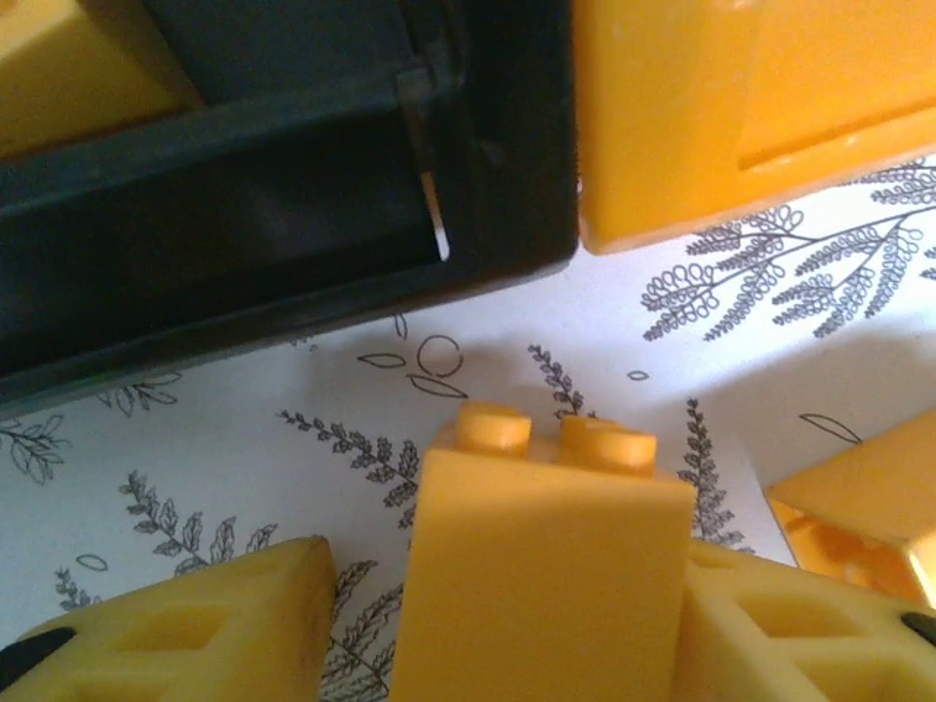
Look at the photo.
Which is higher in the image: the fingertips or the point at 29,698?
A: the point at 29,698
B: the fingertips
B: the fingertips
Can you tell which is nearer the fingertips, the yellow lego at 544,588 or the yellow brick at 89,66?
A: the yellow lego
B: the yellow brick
A: the yellow lego
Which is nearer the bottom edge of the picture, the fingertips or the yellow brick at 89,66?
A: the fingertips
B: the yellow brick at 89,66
A: the fingertips
